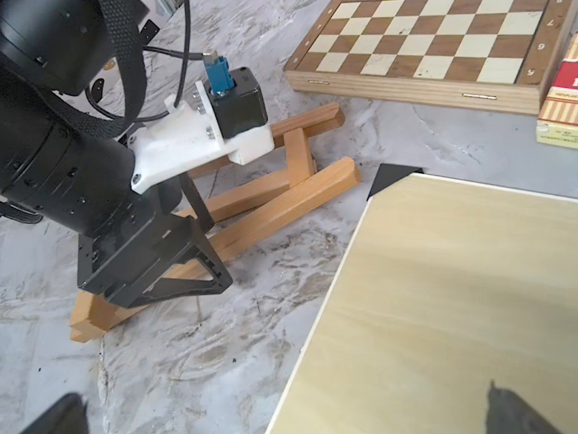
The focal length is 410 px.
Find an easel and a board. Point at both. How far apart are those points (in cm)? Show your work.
Easel: at (282, 195), depth ≈ 32.5 cm
Board: at (464, 43), depth ≈ 33.7 cm
Gap in the image plane ≈ 19.0 cm
Depth gap = 33.7 - 32.5 = 1.2 cm
Straight-line distance = sqrt(gap in the image plane^2 + depth gap^2) = sqrt(19.0^2 + 1.2^2) = 19.0 cm
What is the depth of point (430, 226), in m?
0.284
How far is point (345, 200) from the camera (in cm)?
33.3
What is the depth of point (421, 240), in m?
0.283
